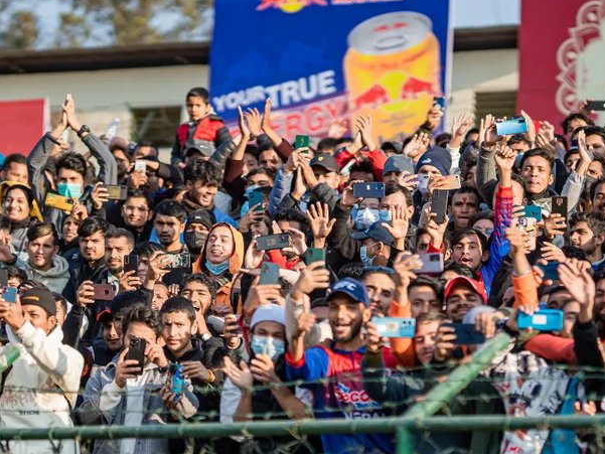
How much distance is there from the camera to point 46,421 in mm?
7675

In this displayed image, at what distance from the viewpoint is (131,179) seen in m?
12.5

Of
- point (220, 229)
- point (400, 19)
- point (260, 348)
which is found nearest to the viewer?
point (260, 348)

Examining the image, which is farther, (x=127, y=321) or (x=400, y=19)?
(x=400, y=19)

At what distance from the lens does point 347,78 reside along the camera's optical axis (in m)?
17.1

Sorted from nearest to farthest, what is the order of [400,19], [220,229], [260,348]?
1. [260,348]
2. [220,229]
3. [400,19]

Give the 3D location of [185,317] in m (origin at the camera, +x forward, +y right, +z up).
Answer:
(8.11, -0.59, -0.46)

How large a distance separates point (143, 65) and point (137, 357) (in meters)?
14.1

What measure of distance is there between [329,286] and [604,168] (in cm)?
277

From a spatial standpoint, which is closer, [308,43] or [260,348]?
[260,348]

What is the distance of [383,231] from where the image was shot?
9.66m

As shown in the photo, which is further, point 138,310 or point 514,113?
point 514,113

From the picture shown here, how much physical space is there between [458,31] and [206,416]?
12.4 meters

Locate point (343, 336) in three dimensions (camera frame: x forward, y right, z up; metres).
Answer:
(7.40, 0.19, -0.51)

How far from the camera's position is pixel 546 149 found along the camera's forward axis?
1065cm

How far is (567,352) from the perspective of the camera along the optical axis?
6.86 meters

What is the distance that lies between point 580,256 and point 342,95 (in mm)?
8421

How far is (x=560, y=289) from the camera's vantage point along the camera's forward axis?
7398 mm

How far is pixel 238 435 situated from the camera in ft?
17.8

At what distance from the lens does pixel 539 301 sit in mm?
7700

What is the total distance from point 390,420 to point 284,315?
245 cm

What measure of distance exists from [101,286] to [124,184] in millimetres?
3291

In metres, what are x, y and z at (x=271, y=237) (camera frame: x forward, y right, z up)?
(9.15, -0.18, -0.06)
